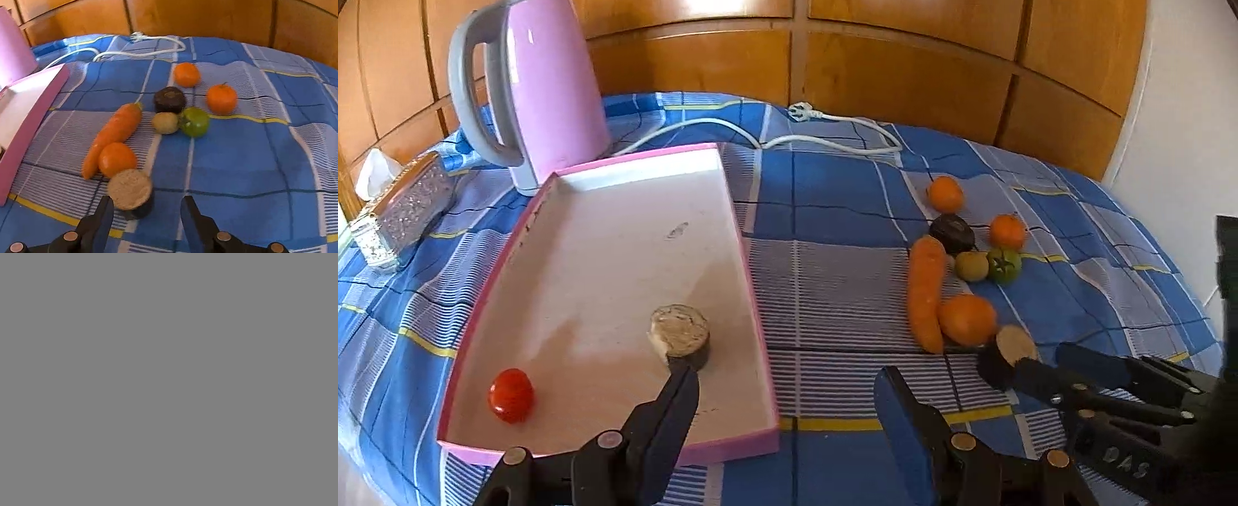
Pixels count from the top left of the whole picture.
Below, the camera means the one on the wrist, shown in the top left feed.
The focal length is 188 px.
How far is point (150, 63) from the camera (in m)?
0.311
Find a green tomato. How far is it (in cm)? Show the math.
Pixel: (195, 122)
Endpoints: (179, 118), (209, 126)
Size in the image = √((209 - 179)² + (126 - 118)²) = 31 px
True size ≈ 3.0 cm
Distance from the camera = focal length · true size / size in the image = 188 · 3.0 / 31 = 18.2 cm
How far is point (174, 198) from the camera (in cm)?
14.8
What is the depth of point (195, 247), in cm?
7.6
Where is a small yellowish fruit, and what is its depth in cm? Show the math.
Pixel: (165, 122)
Endpoints: (151, 123), (178, 123)
Size in the image = 178 - 151 = 27 px
True size ≈ 2.9 cm
Distance from the camera = focal length · true size / size in the image = 188 · 2.9 / 27 = 20.2 cm
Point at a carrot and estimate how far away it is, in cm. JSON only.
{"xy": [114, 137], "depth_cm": 18.4}
